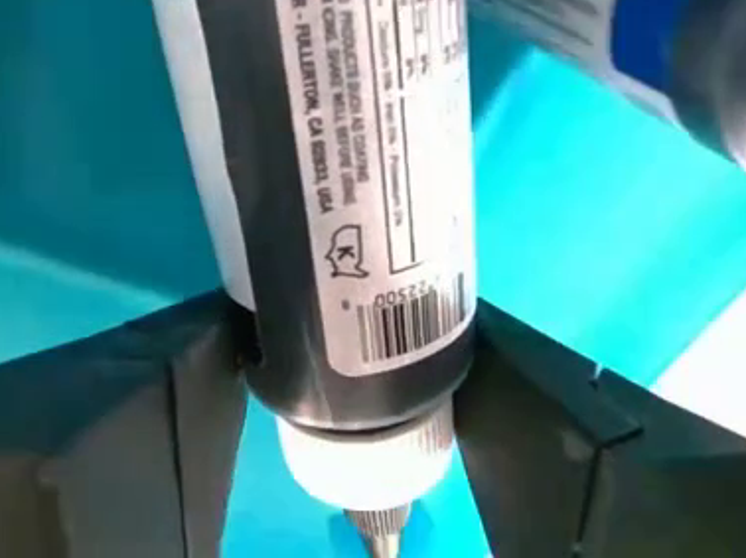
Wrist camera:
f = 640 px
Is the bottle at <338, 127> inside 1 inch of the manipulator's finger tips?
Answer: Nope
